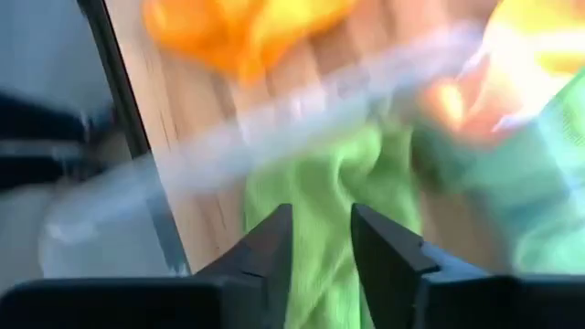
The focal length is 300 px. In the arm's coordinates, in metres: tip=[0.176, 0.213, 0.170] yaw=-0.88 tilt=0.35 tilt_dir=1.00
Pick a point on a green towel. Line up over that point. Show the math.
Green towel: pixel (354, 172)
Spot straight below the gripper: (329, 183)
Error right in the picture ≈ 0.021 m
Error up in the picture ≈ 0.010 m
Picture right, in the arm's axes = (cos(yaw), sin(yaw)) = (cos(-0.88), sin(-0.88)) = (0.637, -0.771)
Picture up, in the arm's axes = (-sin(yaw), cos(yaw)) = (0.771, 0.637)
Move = error right × picture right + error up × picture up = 0.021 × (0.637, -0.771) + 0.010 × (0.771, 0.637) = (0.021, -0.010) m
New position = tip + move = (0.176, 0.213) + (0.021, -0.010) = (0.197, 0.203) m
Length of the move = √(0.021² + (-0.010)²) = 0.023 m
Lined up before moving (within 0.02 m)? 0.023 ≥ 0.02, so no
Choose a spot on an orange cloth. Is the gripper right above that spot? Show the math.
Orange cloth: pixel (234, 33)
Spot straight below the gripper: (329, 183)
Error right in the picture ≈ -0.081 m
Error up in the picture ≈ 0.127 m
Picture right, in the arm's axes = (cos(yaw), sin(yaw)) = (cos(-0.88), sin(-0.88)) = (0.637, -0.771)
Picture up, in the arm's axes = (-sin(yaw), cos(yaw)) = (0.771, 0.637)
Move = error right × picture right + error up × picture up = -0.081 × (0.637, -0.771) + 0.127 × (0.771, 0.637) = (0.046, 0.143) m
New position = tip + move = (0.176, 0.213) + (0.046, 0.143) = (0.222, 0.356) m
Length of the move = √(0.046² + 0.143²) = 0.150 m
Lined up (within 0.02 m)? 0.150 ≥ 0.02, so no
